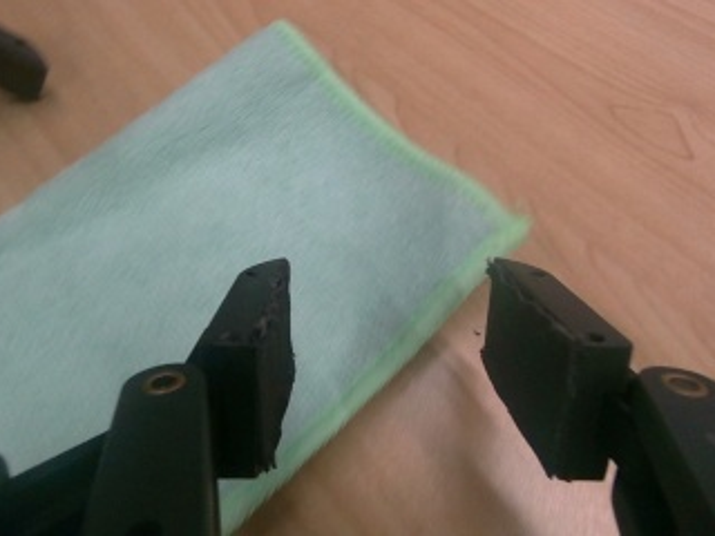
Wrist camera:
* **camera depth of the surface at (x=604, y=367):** 70 mm
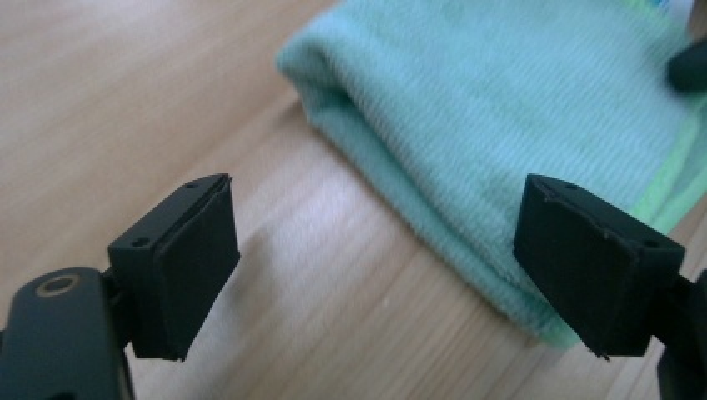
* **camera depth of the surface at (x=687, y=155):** 123 mm
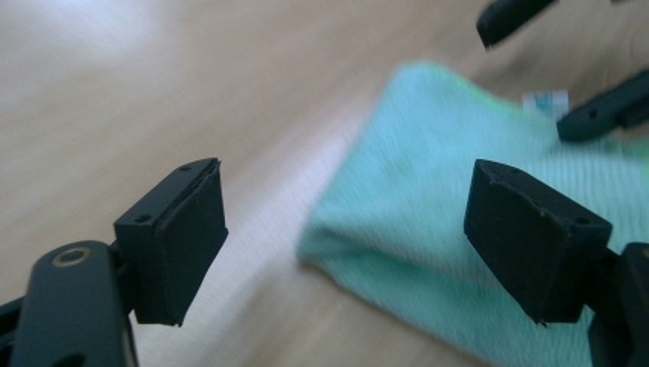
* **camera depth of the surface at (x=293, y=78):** 198 mm
